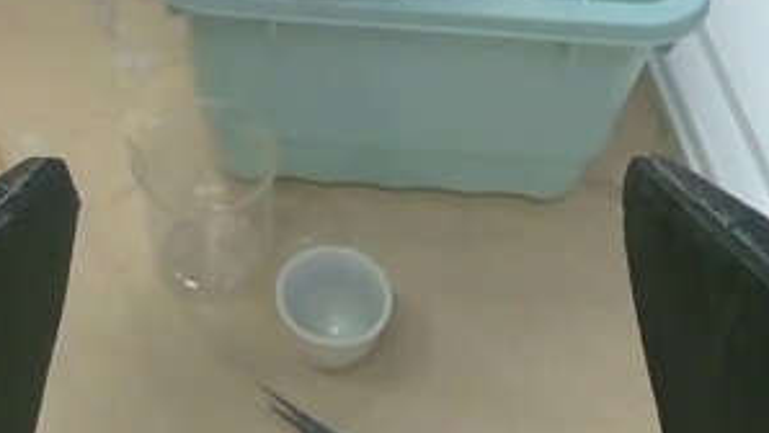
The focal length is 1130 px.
(1) To get the teal tub at (x=439, y=83) to the white bowl at (x=334, y=289), which way does it have to go in the frame: down or up?
(A) up
(B) down
Solution: (B)
(2) Do you think the white bowl at (x=334, y=289) is narrow enough for the gripper fingers if they open to 9.7 cm?
(A) No
(B) Yes
Solution: (B)
